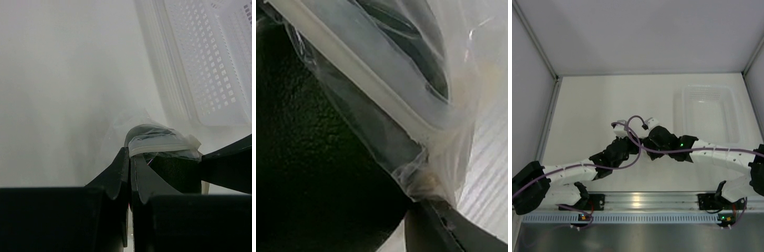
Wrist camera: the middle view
[INFO] the surface at (265, 100) z-depth: 11.2 centimetres
[INFO] viewer distance to the fake food located at (303, 157): 11.3 centimetres
[INFO] sensor-to-surface at (269, 131) distance: 11.3 centimetres
